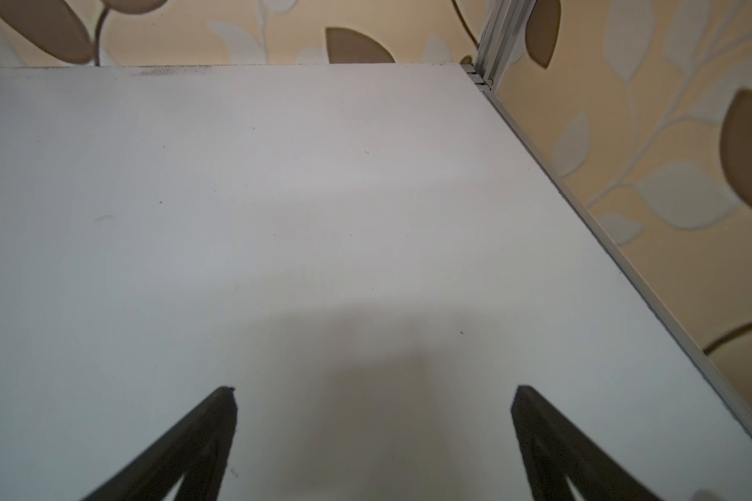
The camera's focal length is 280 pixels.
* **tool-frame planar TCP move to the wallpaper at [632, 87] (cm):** right: 24.1, up: 9.5
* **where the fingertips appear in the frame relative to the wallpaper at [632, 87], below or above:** below
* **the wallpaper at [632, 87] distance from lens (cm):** 25.8
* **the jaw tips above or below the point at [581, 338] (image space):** below
